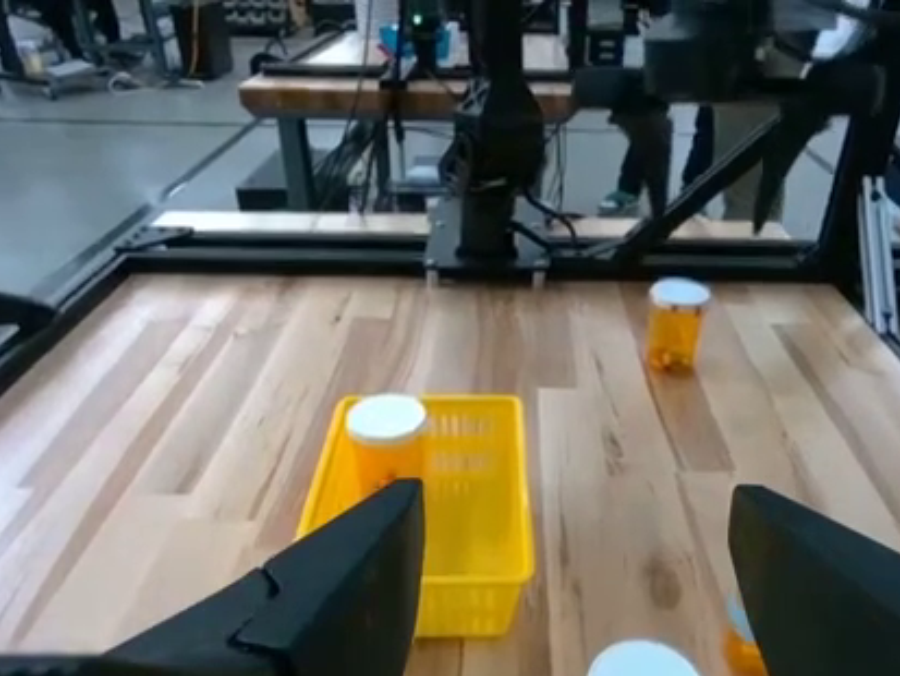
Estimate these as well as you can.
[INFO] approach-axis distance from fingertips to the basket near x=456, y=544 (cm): 26.3
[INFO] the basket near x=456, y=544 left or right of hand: left
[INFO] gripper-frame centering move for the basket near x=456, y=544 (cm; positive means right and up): -5.0, -16.6
